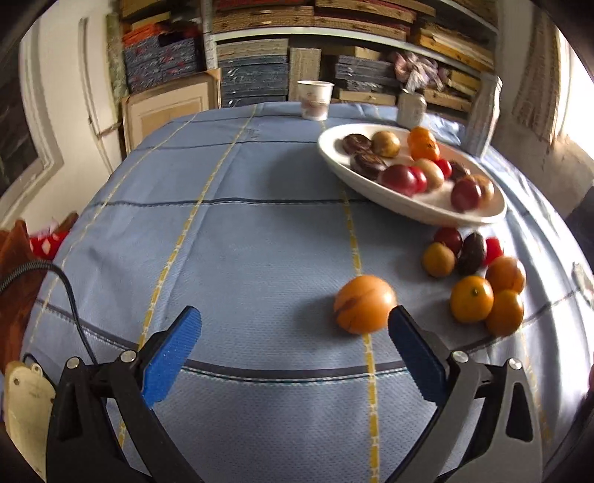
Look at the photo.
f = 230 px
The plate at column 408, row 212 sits 0.177 m from the camera.
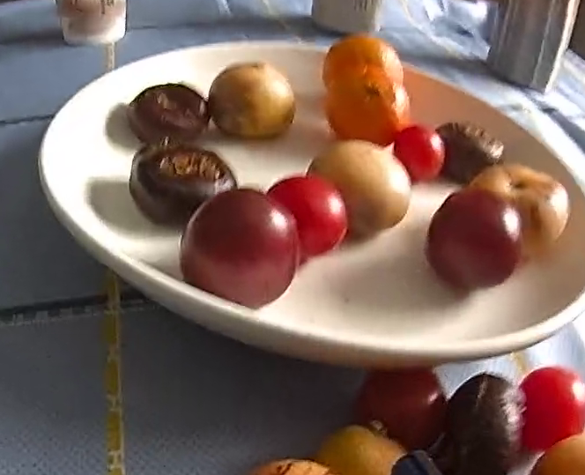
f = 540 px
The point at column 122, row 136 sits 0.266 m from the camera.
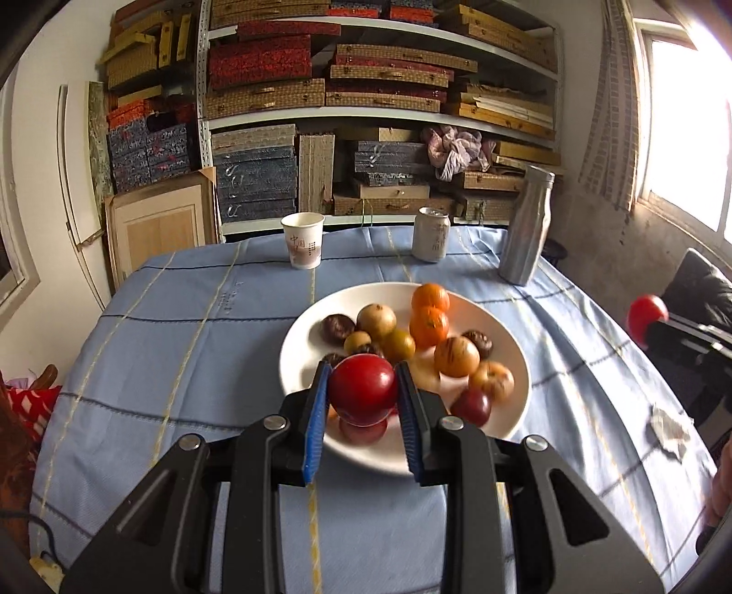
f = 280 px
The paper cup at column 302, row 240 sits 0.443 m from the camera.
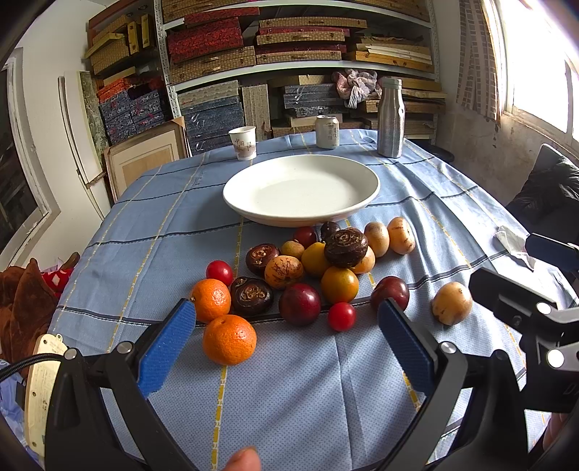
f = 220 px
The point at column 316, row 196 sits 0.366 m from the camera.
